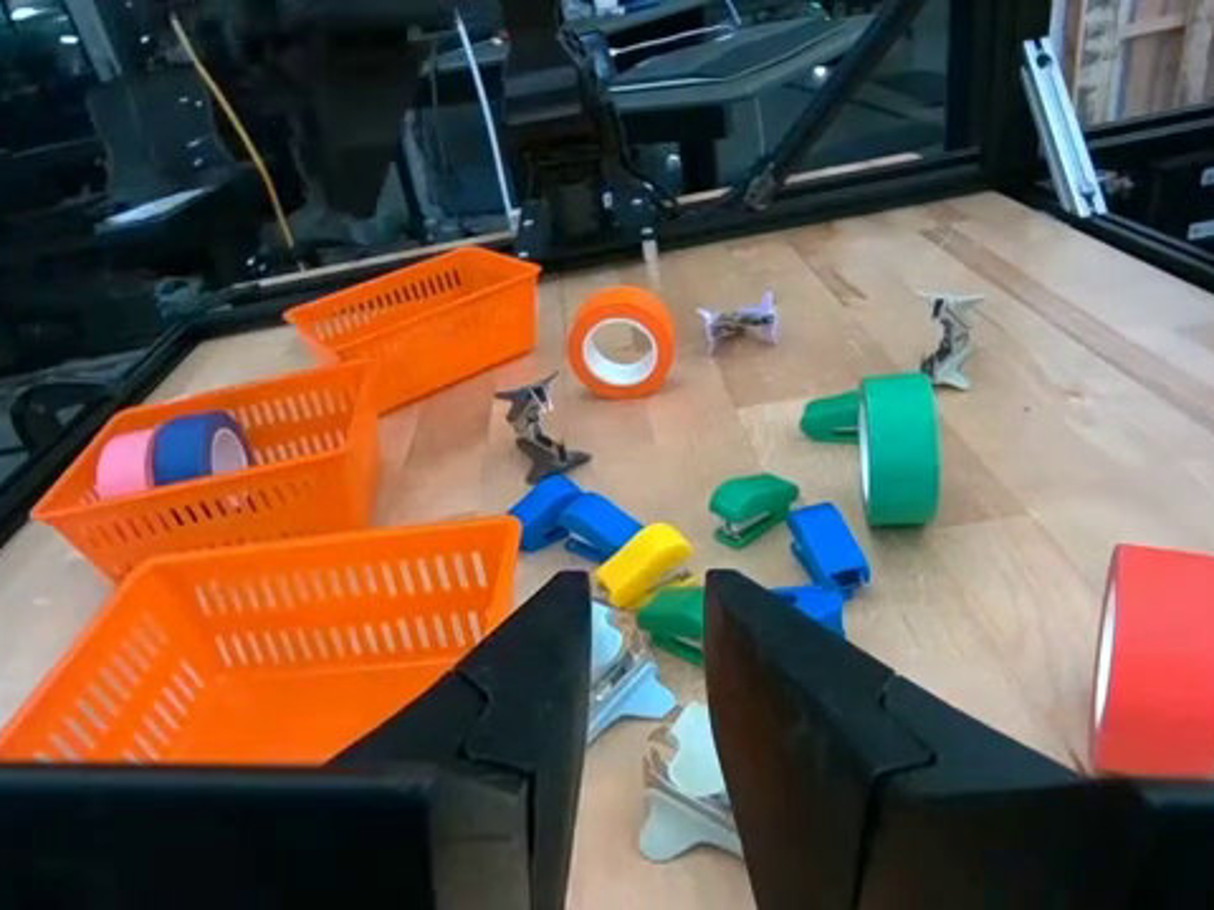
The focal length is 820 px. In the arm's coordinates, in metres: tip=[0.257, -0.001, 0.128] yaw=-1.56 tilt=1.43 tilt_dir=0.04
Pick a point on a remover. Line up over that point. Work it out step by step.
Remover: at (663, 784)
Spot straight below the gripper: below the image
Offset right in the image ≈ -0.004 m
Offset up in the image ≈ 0.075 m
Image right, in the arm's axes = (cos(yaw), sin(yaw)) = (cos(-1.56), sin(-1.56)) = (0.011, -1.000)
Image up, in the arm's axes = (-sin(yaw), cos(yaw)) = (1.000, 0.011)
Move = offset right × image right + offset up × image up = -0.004 × (0.011, -1.000) + 0.075 × (1.000, 0.011) = (0.075, 0.005) m
Goal = tip + move = (0.257, -0.001) + (0.075, 0.005) = (0.332, 0.004) m
Distance to move = √(0.075² + 0.005²) = 0.075 m
Lined up to begin with (within 0.02 m)? 0.075 ≥ 0.02, so no
